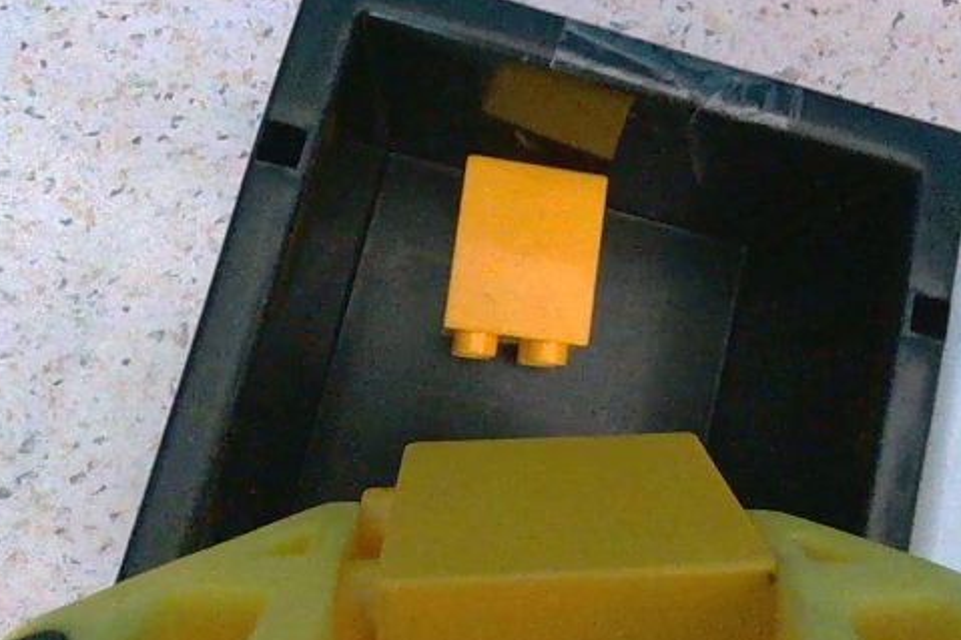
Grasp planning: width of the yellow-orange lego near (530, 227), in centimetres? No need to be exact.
3 centimetres
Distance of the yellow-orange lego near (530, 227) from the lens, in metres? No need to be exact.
0.17 metres
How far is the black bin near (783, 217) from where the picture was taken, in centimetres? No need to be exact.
18 centimetres
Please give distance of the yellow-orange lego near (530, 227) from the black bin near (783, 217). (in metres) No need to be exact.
0.06 metres
